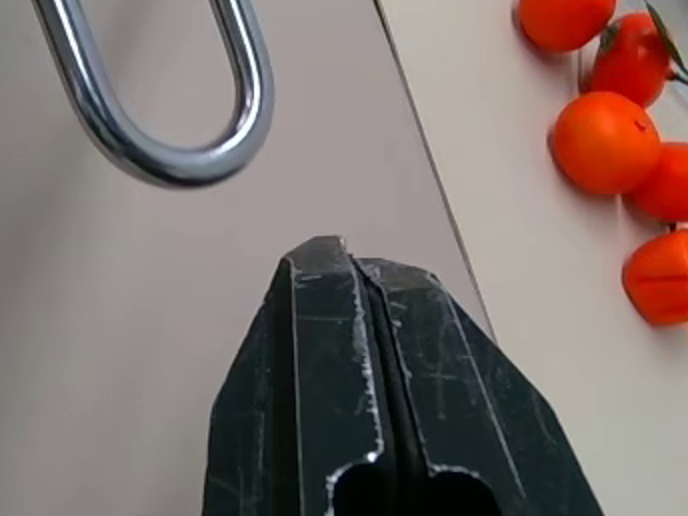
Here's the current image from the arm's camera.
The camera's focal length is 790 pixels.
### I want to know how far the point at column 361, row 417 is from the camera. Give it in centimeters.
6.4

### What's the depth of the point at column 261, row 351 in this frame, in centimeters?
7.4

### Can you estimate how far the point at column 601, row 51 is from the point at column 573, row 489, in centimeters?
31.6

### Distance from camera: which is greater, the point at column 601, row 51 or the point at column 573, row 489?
point at column 601, row 51

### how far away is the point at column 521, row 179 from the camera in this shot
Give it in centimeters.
32.0

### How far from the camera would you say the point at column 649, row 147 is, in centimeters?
32.5

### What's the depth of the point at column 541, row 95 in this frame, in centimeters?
34.4

